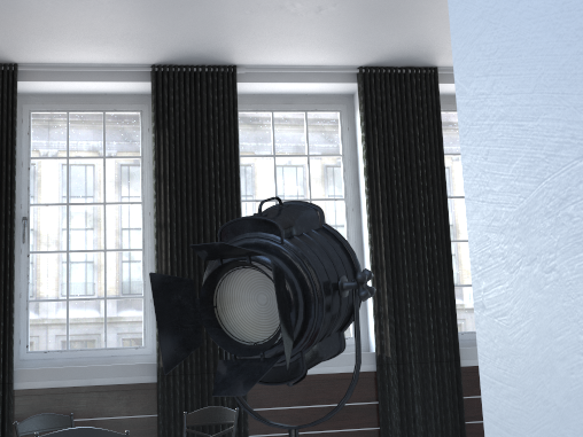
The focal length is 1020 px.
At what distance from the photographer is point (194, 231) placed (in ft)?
23.6

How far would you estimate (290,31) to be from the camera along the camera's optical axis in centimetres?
664

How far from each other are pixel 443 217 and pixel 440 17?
1.65m

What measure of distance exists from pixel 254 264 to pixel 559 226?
708 mm

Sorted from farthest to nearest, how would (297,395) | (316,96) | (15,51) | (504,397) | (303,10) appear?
(316,96) > (297,395) > (15,51) > (303,10) > (504,397)

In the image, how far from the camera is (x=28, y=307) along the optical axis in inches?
287

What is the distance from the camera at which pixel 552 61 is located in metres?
2.35

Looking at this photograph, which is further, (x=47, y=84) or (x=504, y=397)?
(x=47, y=84)

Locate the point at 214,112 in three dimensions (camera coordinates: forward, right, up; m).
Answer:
(7.30, -0.56, 0.76)

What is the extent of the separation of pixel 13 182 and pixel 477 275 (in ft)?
16.0

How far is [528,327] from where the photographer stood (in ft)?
8.15

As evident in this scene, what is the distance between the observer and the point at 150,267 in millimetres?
7473

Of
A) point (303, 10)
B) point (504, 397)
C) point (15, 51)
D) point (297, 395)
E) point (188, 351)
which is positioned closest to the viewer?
point (188, 351)

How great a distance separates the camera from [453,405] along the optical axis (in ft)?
24.2

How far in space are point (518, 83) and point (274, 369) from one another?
929 mm

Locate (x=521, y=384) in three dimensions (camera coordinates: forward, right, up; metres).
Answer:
(2.52, 0.56, -0.40)

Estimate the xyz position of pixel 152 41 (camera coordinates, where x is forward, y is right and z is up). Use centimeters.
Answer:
(672, -93, 118)

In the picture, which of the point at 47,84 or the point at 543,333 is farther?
the point at 47,84

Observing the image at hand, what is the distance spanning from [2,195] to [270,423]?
5046 mm

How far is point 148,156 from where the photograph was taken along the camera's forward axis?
758cm

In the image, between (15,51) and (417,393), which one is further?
(417,393)

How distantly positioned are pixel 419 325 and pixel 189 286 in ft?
17.6

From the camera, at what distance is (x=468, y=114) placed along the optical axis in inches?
109
